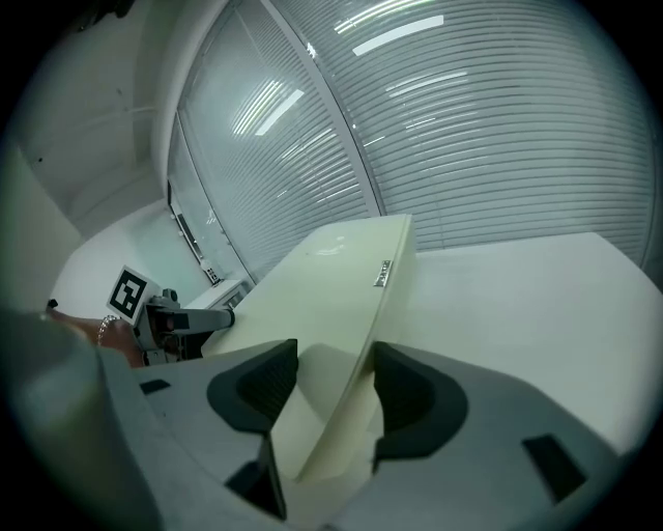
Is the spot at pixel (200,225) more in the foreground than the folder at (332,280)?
No
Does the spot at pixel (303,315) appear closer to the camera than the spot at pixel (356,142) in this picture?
Yes
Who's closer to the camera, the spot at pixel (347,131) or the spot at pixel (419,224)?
The spot at pixel (347,131)
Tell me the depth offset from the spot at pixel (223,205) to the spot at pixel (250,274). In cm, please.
27.7 cm
